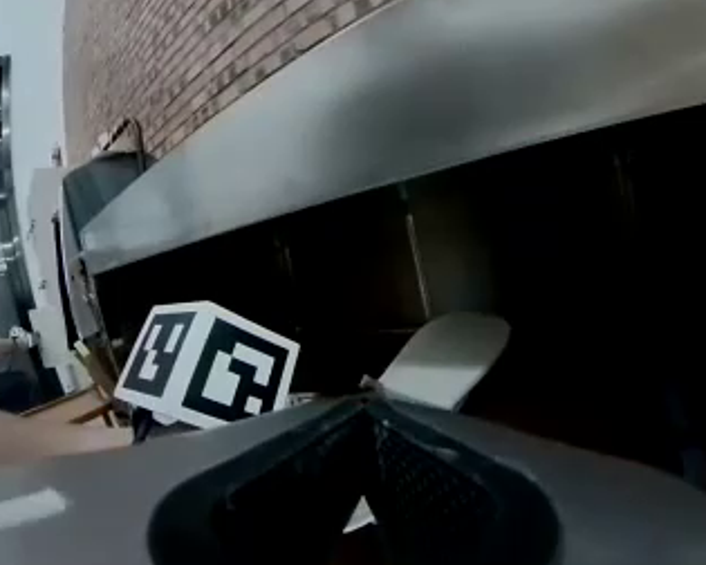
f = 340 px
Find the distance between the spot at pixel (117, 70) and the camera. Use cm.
146 cm
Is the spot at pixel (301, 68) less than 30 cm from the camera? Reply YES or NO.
YES
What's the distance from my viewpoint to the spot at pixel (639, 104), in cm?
8 cm
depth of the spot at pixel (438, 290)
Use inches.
24 in
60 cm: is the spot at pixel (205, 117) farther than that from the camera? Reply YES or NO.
YES
